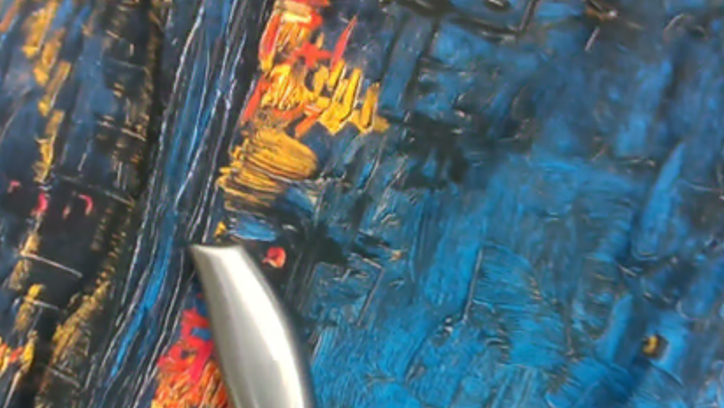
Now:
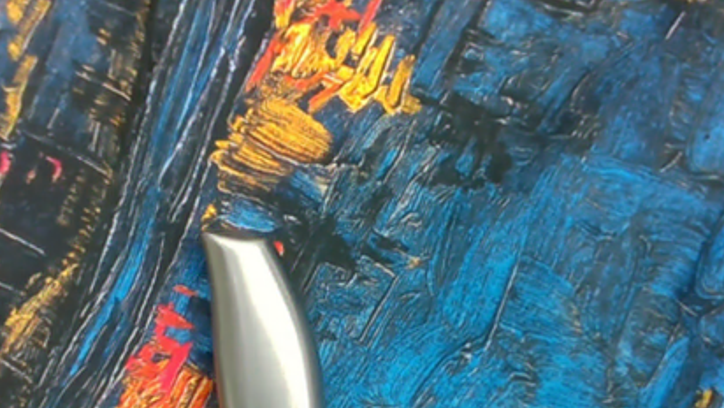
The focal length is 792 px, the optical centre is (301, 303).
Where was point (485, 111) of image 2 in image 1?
[442, 124]
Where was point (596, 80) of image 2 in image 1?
[531, 90]
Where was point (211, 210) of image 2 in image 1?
[221, 226]
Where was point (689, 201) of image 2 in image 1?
[618, 182]
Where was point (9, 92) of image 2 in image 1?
[42, 143]
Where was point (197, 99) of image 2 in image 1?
[202, 134]
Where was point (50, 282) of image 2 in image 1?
[87, 299]
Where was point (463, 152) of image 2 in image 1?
[427, 159]
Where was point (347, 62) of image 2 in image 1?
[323, 93]
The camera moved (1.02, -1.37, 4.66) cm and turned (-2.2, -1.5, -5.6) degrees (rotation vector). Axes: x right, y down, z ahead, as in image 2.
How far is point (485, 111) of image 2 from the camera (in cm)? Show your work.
Same point in image 1: (442, 124)
Lens distortion: small
Corrected for the turn = (442, 124) rotated by (2.2, 1.5, 5.6) degrees = (483, 107)
Disparity in y = 107 - 111 = -4 px, too small to triangulate
Estimated depth ≈ 26.0 cm
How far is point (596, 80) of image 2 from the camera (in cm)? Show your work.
Same point in image 1: (531, 90)
Lens distortion: small
Corrected for the turn = (531, 90) rotated by (2.2, 1.5, 5.6) degrees = (578, 80)
Disparity in x = 578 - 596 = -18 px
Pixels from centre = 578 - 301 = 277 px
Depth = (focal length × move right - pixels from centre × move ahead) / disparity = (792 × 1.02 - 277 × 4.66) / (-18) = (807.84 - 1290.82) / (-18) = -482.98 / (-18) = 26.8 cm
